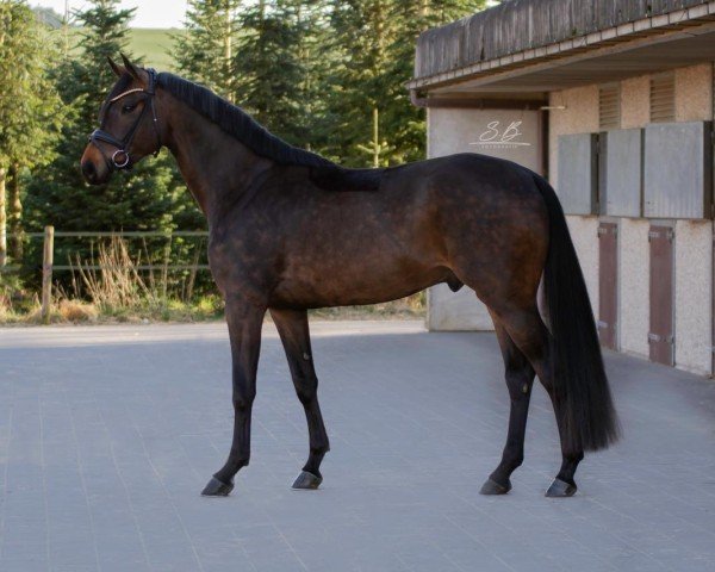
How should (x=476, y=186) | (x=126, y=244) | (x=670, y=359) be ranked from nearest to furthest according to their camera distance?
(x=476, y=186), (x=670, y=359), (x=126, y=244)

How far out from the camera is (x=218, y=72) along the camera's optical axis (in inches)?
1200

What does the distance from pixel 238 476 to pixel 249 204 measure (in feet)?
4.79

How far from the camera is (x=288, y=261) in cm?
750

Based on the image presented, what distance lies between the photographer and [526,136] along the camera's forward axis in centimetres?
1633

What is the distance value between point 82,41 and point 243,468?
72.0ft

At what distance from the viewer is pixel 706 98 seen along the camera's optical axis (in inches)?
478

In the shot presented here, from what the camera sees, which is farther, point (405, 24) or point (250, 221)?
point (405, 24)

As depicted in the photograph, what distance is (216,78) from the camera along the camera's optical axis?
34656 mm

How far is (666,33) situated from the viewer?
986cm

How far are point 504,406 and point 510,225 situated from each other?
3.68 m

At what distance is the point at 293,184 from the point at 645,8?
3346mm

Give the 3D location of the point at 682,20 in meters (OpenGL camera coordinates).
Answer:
(1.95, 1.59, -9.03)

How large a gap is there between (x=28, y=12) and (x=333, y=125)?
6781 millimetres

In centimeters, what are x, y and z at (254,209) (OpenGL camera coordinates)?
(-52, 39, -760)

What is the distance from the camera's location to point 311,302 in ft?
24.7

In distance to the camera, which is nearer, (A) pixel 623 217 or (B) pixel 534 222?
(B) pixel 534 222

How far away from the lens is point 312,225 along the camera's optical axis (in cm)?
748

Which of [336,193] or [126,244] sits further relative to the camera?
[126,244]

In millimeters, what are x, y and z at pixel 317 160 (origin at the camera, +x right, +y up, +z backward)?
(-203, 640, -7645)

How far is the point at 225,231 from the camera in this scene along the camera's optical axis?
24.9 ft

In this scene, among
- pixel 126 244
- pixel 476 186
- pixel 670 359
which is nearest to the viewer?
pixel 476 186

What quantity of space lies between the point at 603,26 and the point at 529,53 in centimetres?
136
